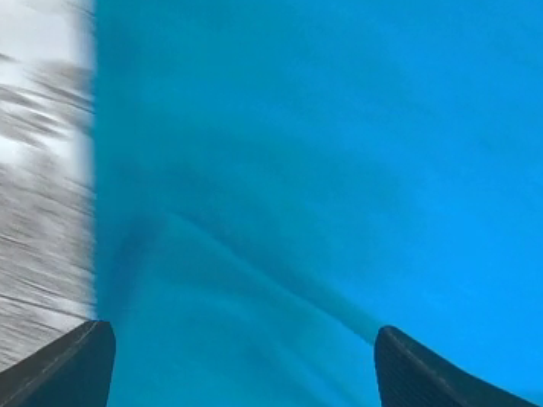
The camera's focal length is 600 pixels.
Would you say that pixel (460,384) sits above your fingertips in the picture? no
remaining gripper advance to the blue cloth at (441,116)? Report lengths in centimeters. 6.7
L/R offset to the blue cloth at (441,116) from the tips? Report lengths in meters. right 0.060
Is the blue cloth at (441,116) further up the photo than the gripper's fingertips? yes
